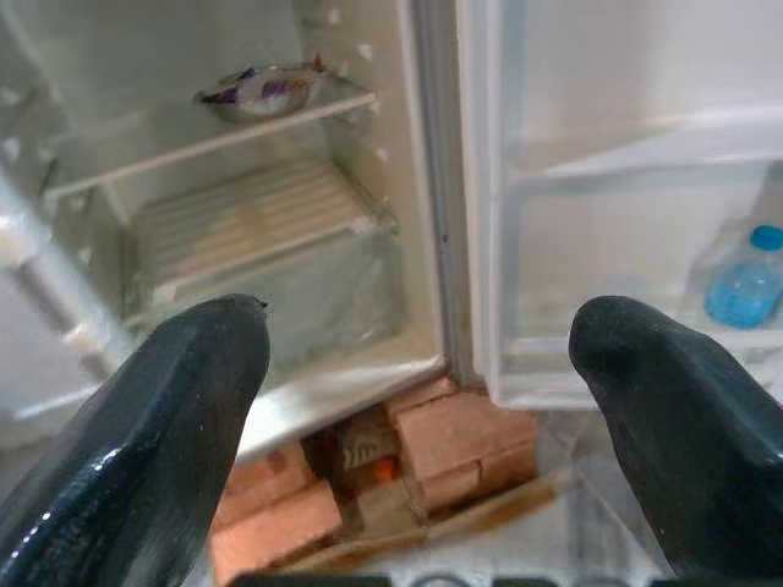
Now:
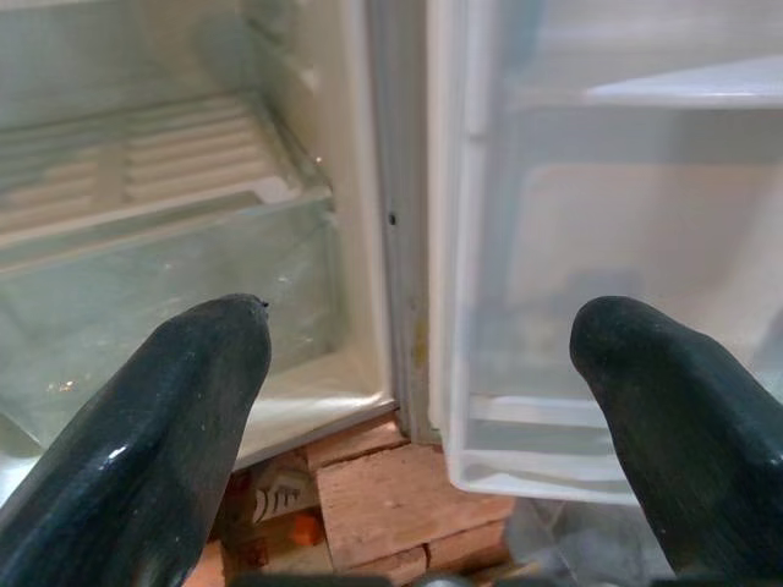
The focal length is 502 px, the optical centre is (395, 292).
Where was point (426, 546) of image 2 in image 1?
[478, 461]
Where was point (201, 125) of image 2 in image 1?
[298, 184]
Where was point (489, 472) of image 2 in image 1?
[523, 393]
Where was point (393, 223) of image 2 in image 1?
[445, 241]
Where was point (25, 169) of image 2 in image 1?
[195, 226]
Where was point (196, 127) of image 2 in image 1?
[295, 186]
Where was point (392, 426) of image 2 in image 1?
[447, 380]
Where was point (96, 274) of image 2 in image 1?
[254, 289]
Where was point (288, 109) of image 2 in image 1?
[358, 168]
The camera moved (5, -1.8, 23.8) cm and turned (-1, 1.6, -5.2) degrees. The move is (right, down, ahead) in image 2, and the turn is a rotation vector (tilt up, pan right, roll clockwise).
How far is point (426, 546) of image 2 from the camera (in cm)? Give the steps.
Match in image 1: (478, 461)
Lens distortion: small
With the camera's turn undone = (478, 461) rotated by (1, -1.6, 5.2) degrees = (448, 457)
Parallax in y = 457 - 546 = -89 px
Pixels from centre = 457 - 292 = 165 px
Depth = (focal length * move down - pixels from centre * move ahead) / parallax = (502 * (-1.8) - 165 * 23.8) / (-89) = (-903.6 - 3927) / (-89) = -4830.6 / (-89) = 54.3 cm
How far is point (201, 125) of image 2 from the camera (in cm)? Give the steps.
Match in image 1: (298, 184)
Lens distortion: small
With the camera's turn undone = (298, 184) rotated by (1, -1.6, 5.2) degrees = (294, 165)
Parallax in x = 294 - 201 = 93 px
Pixels from centre = 294 - 395 = -101 px
Depth = (focal length * move right - pixels from centre * move ahead) / parallax = (502 * 5 - (-101) * 23.8) / 93 = (2510 - (-2403.8)) / 93 = 4913.8 / 93 = 52.8 cm
